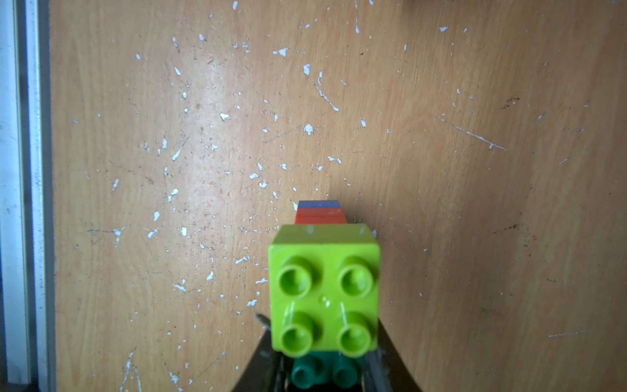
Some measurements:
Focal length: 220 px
<question>Estimate how far from the lens the spot at (386, 149) is. Use millimetres.</question>
<answer>As far as I can tell, the spot at (386, 149) is 212 millimeters from the camera.</answer>
<question>Less than 460 millimeters from the camera: is that where the spot at (325, 23) is?</question>
<answer>Yep.</answer>
<question>In three-dimensional space, how far apart are the spot at (209, 101) and the spot at (386, 149) (millimetres)?</question>
<answer>The real-world distance between the spot at (209, 101) and the spot at (386, 149) is approximately 172 millimeters.</answer>
<question>Depth reading at the spot at (83, 80) (millimetres)?</question>
<answer>The spot at (83, 80) is at a depth of 198 millimeters.</answer>
<question>Camera-to-spot at (73, 229) range (millimetres)?</question>
<answer>The camera sees the spot at (73, 229) at a depth of 215 millimeters.</answer>
<question>Any idea how far the spot at (325, 23) is from the spot at (459, 187) (millimetres)?</question>
<answer>In the real scene, the spot at (325, 23) and the spot at (459, 187) are separated by 193 millimeters, point to point.</answer>
